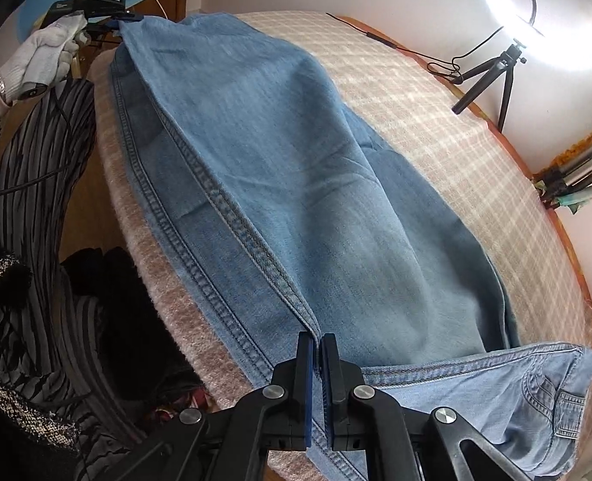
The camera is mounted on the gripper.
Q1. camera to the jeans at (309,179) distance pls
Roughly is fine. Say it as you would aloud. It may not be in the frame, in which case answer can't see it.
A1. One hundred ninety-seven millimetres.

